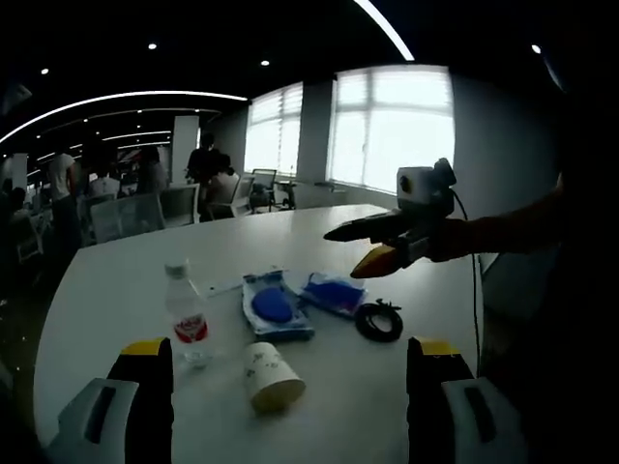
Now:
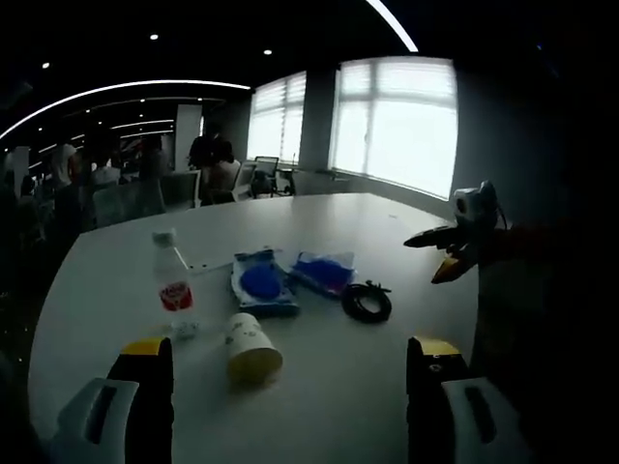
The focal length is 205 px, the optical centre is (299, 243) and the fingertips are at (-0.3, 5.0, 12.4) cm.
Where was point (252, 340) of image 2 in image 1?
[275, 372]
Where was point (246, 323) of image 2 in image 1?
[266, 354]
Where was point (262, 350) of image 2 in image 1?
[287, 382]
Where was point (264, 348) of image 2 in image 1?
[289, 380]
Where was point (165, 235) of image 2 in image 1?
[179, 268]
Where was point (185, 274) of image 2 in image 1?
[200, 306]
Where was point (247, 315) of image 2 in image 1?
[265, 344]
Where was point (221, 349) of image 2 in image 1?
[242, 379]
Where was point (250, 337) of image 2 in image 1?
[273, 369]
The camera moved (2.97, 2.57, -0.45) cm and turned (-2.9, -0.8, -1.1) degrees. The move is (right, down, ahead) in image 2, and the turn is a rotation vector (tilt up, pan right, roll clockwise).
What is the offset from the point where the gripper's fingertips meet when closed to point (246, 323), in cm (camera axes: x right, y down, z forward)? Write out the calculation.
Same point in image 1: (266, 354)
Lens distortion: large, but it mostly cancels out here
With the camera's turn undone = (266, 354) rotated by (2.9, 0.8, 1.1) degrees = (268, 340)
Parallax in x = 268 - 246 = 22 px
Pixels from centre = 268 - 299 = -31 px
Depth = (focal length · move right - pixels from centre · move ahead) / parallax = (205 · 2.97 - (-31) · (-0.45)) / 22 = (608.85 - 13.95) / 22 = 594.9 / 22 = 27.0 cm
Right of the camera ≈ -7.7 cm
Down from the camera ≈ 11.3 cm
Offset = (right, down, depth) - fingertips = (-7.7, 11.3, 27.0) - (-0.3, 5.0, 12.4) = (-7.4, 6.3, 14.6) cm
Would the fingertips close on that exact spot? no
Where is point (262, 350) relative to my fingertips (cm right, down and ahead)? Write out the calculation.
Same point in image 1: (287, 382)
Lens distortion: large, but it mostly cancels out here
With the camera's turn undone = (287, 382) rotated by (2.9, 0.8, 1.1) degrees = (288, 367)
Parallax in x = 288 - 262 = 26 px
Pixels from centre = 288 - 299 = -11 px
Depth = (focal length · move right - pixels from centre · move ahead) / parallax = (205 · 2.97 - (-11) · (-0.45)) / 26 = (608.85 - 4.95) / 26 = 603.9 / 26 = 23.2 cm
Right of the camera ≈ -4.7 cm
Down from the camera ≈ 13.5 cm
Offset = (right, down, depth) - fingertips = (-4.7, 13.5, 23.2) - (-0.3, 5.0, 12.4) = (-4.4, 8.5, 10.8) cm
Would the fingertips close on that exact spot? no
